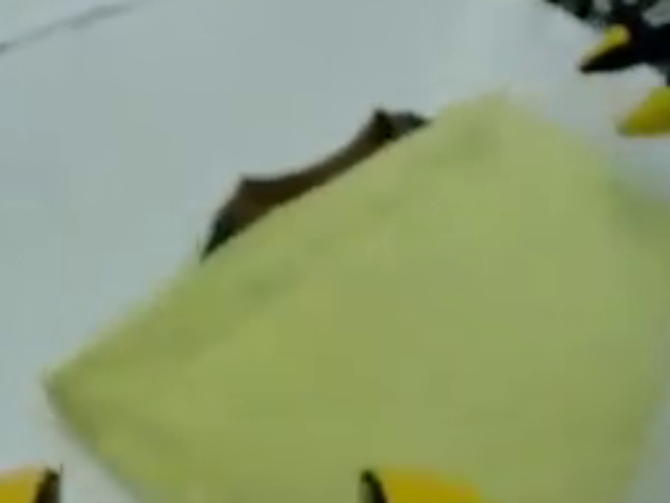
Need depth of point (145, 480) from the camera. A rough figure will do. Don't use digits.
Seventeen centimetres.
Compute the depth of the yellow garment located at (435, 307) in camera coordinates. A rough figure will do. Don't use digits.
Twenty-six centimetres.
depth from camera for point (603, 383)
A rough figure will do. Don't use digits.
Twenty-five centimetres.
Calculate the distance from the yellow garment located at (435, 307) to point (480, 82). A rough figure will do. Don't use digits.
Twenty-five centimetres.
